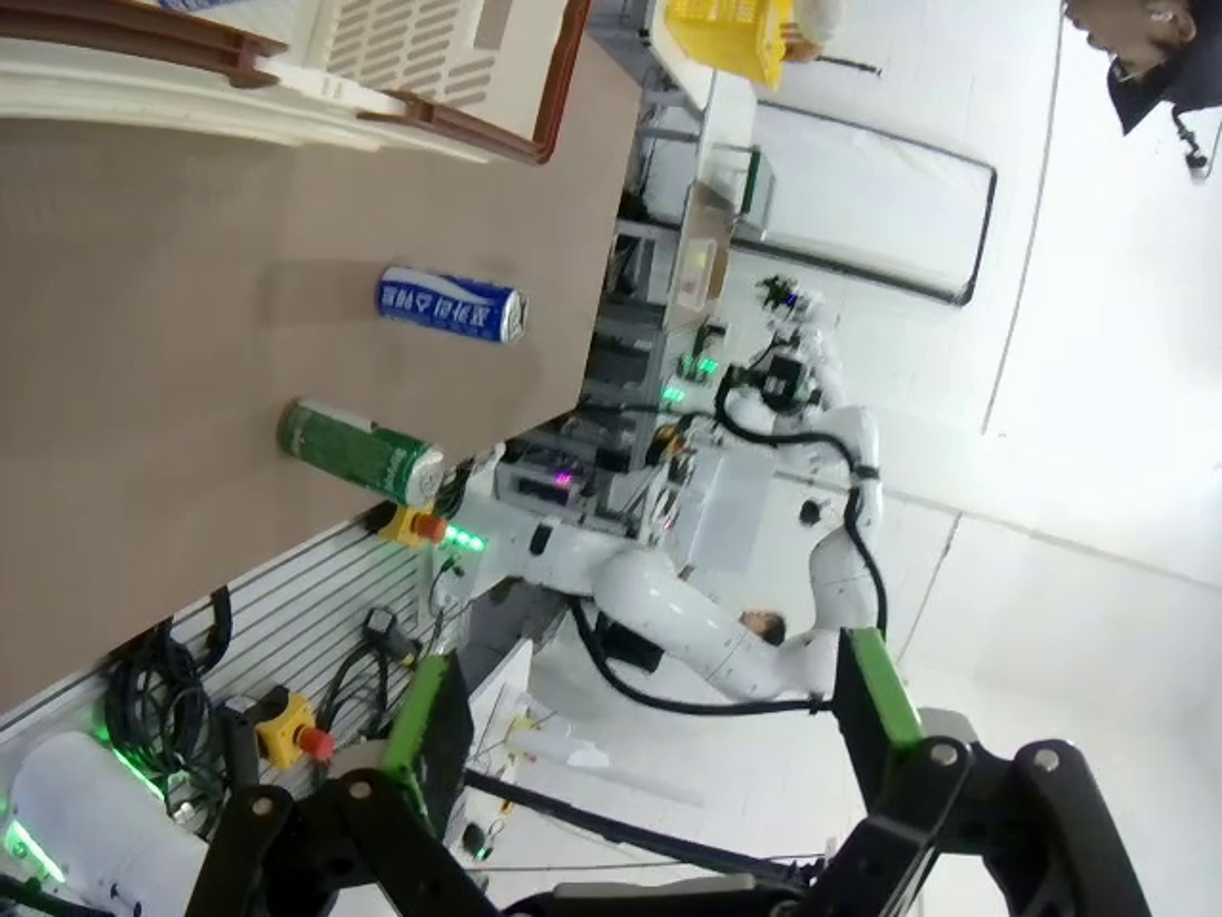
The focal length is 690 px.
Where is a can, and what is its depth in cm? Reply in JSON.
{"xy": [464, 306], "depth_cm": 57.0}
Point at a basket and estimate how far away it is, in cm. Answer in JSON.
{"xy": [732, 37], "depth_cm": 112.9}
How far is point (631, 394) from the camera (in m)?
2.835
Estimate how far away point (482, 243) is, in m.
0.750
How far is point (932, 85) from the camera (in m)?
3.652
